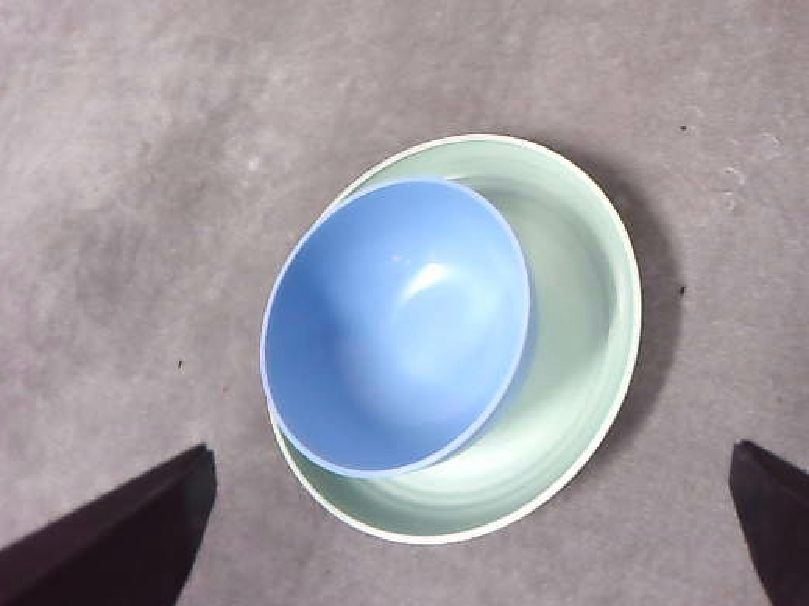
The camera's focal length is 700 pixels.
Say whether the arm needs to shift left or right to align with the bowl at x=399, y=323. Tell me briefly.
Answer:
Measured against the claw, the bowl at x=399, y=323 lies left.
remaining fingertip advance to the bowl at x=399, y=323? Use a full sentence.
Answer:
In the pointing direction, the distance still to close between the jaws and the bowl at x=399, y=323 is 22.9 centimetres.
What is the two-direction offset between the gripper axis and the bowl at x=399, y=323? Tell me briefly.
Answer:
Move the gripper 3.8 centimetres left and 7.2 centimetres down.
